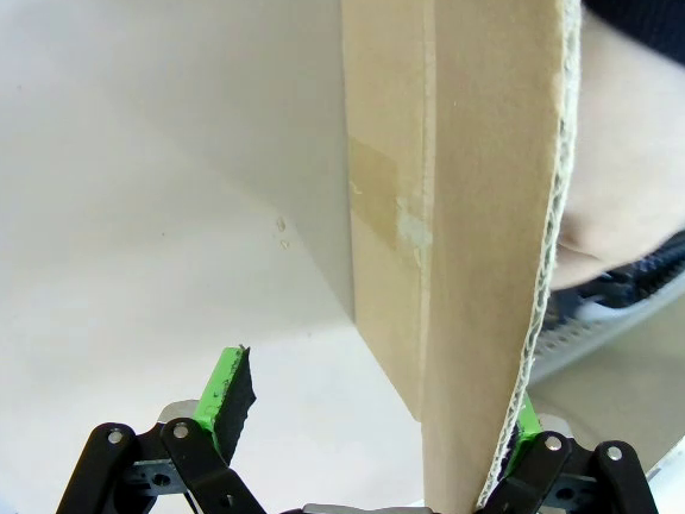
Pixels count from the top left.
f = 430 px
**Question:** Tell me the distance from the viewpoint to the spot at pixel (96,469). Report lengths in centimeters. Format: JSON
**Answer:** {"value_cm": 8.1}

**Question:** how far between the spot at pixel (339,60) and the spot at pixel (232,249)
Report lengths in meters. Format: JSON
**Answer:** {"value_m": 0.135}

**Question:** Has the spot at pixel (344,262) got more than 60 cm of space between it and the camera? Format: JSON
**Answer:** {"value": false}

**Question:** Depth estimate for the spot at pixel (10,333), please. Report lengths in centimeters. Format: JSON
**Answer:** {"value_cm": 23.0}

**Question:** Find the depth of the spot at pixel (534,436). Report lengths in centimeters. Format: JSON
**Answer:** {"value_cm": 9.8}

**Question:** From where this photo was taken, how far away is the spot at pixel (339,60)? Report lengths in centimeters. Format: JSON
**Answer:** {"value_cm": 24.0}

